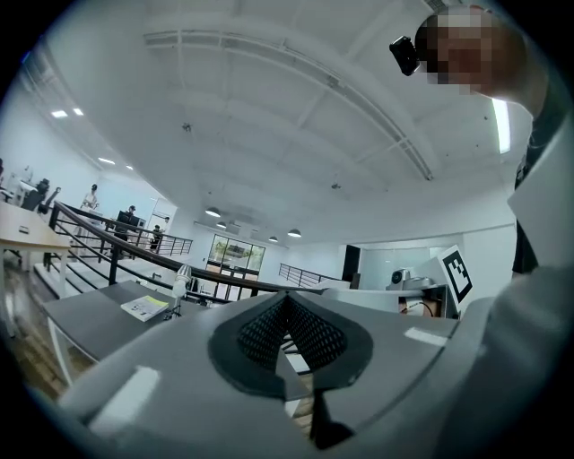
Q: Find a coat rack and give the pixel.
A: I don't see the coat rack anywhere in the frame.
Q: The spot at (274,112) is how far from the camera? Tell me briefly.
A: The depth is 203 cm.
